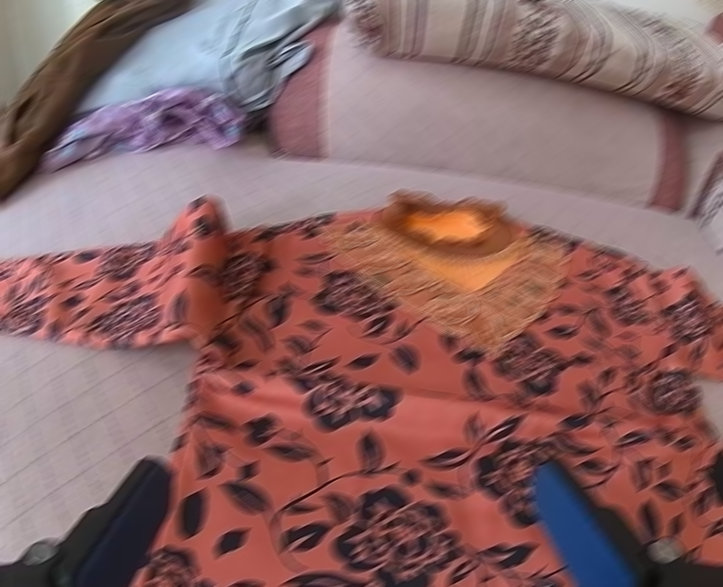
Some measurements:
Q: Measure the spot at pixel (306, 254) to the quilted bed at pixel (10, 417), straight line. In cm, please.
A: 34.6 cm
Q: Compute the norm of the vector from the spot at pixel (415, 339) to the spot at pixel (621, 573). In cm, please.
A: 30.3 cm
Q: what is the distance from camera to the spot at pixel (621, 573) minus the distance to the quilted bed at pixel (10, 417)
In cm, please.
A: -21.6 cm
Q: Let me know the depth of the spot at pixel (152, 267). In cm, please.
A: 41.2 cm
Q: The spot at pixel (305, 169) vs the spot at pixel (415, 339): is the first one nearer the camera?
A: No
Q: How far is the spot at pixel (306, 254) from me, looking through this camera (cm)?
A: 44.4 cm
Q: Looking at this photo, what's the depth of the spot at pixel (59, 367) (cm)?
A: 32.4 cm
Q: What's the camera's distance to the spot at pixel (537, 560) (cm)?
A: 21.0 cm
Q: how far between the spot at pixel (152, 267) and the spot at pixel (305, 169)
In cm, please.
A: 31.9 cm
